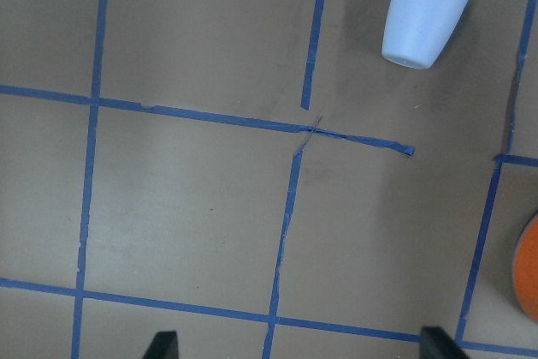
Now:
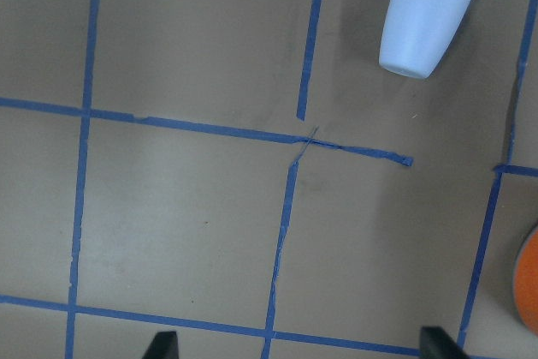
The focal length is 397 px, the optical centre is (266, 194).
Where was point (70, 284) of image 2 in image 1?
[78, 270]
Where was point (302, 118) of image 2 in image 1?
[306, 108]
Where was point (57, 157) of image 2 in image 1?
[66, 144]
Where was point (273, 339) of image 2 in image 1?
[276, 325]
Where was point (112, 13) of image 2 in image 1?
[121, 3]
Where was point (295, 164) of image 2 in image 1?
[299, 152]
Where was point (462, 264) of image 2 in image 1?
[462, 252]
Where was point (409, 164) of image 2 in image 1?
[410, 154]
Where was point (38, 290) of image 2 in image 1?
[47, 276]
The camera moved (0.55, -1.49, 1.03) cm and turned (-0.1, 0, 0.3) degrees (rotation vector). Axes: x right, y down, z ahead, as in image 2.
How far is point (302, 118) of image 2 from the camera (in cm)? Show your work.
Same point in image 1: (306, 108)
Lens distortion: small
With the camera's turn undone = (306, 108) rotated by (0.1, 0, -0.3) degrees = (306, 107)
Parallax in y = 107 − 118 = -11 px
Pixels from centre = 107 − 194 = -87 px
Depth = (focal length × move down − pixels from centre × move ahead) / parallax = (397 × (-1.49) − (-87) × 1.03) / (-11) = (-591.53 − (-89.61)) / (-11) = -501.92 / (-11) = 45.6 cm
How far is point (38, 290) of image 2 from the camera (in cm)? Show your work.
Same point in image 1: (47, 276)
Lens distortion: small
With the camera's turn undone = (47, 276) rotated by (0.1, 0, -0.3) degrees = (48, 276)
Parallax in y = 276 − 290 = -14 px
Pixels from centre = 276 − 194 = 82 px
Depth = (focal length × move down − pixels from centre × move ahead) / parallax = (397 × (-1.49) − 82 × 1.03) / (-14) = (-591.53 − 84.46) / (-14) = -675.99 / (-14) = 48.3 cm
